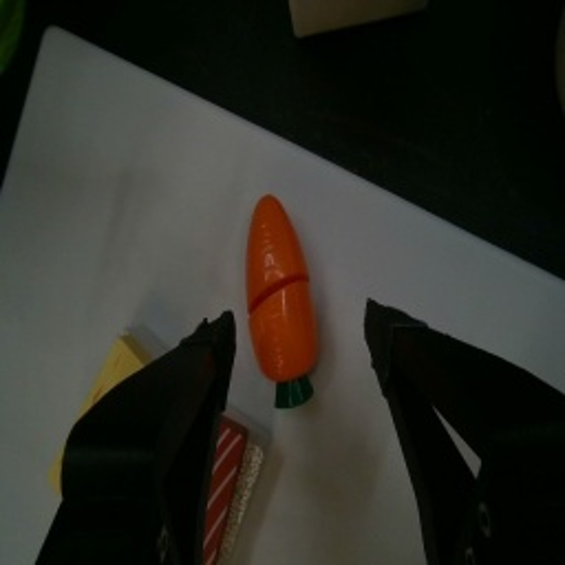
(1) Give me the direct distance from pixel [208, 47] to pixel [199, 515]. (in cm)
Solution: 21
(2) Find the orange carrot and give the pixel. Answer "null" if you can't see it.
Solution: [283, 303]
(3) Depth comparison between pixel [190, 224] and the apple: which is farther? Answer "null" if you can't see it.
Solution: null
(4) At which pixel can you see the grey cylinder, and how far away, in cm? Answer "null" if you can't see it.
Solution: null
